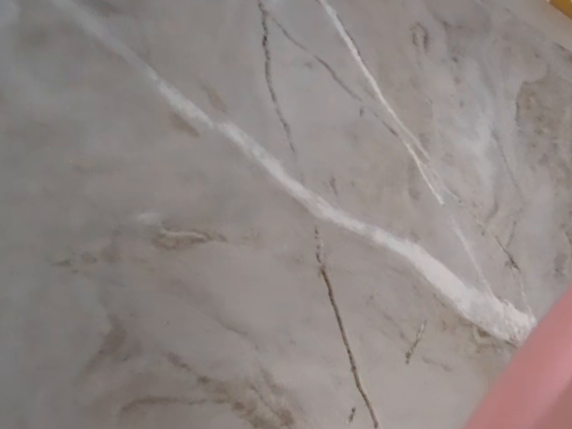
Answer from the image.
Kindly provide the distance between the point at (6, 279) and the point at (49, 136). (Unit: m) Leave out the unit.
0.033
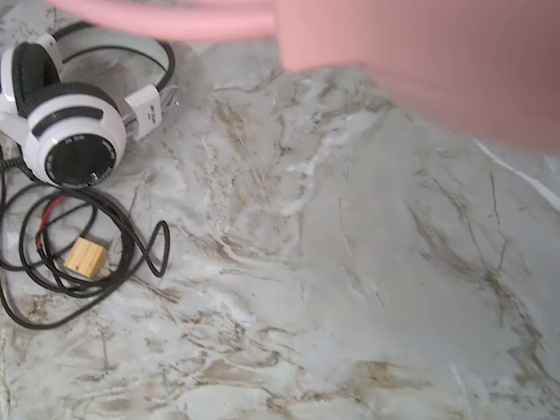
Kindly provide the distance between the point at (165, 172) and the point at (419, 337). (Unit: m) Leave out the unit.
0.273
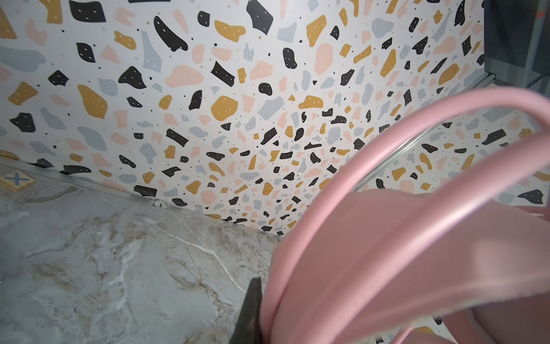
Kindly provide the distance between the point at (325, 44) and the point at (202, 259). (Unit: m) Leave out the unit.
0.608
